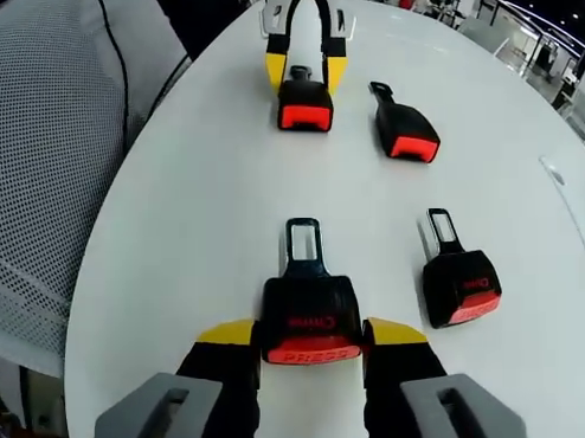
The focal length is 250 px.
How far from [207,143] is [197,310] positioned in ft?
0.509

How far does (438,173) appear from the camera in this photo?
0.221 metres

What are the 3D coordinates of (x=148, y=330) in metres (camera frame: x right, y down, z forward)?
(-0.090, 0.070, 0.127)

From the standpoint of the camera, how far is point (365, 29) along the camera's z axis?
564 mm

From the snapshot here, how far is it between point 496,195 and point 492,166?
5.9 cm

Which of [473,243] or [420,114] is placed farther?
[420,114]

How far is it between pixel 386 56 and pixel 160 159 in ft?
1.584

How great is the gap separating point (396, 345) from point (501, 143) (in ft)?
1.287

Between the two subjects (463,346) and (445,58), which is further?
(445,58)

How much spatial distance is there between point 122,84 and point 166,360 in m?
0.298

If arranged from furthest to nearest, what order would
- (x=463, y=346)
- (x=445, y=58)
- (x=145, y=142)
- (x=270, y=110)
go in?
(x=445, y=58), (x=270, y=110), (x=145, y=142), (x=463, y=346)

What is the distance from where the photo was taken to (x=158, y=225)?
17.0 centimetres

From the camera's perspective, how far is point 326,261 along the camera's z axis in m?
0.163

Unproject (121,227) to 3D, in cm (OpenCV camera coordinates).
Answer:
(-13.6, 0.7, 16.6)

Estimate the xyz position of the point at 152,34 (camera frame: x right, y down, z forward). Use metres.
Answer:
(-0.209, -0.267, 0.248)

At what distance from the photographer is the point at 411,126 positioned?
209 mm

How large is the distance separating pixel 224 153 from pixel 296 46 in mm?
347

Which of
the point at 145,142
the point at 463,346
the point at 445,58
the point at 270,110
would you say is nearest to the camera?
the point at 463,346

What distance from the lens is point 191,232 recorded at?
0.553ft

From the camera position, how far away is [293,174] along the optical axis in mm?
205

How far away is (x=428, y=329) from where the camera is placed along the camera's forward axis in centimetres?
13.6

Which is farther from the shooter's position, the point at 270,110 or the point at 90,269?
the point at 270,110

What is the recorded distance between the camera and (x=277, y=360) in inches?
4.28
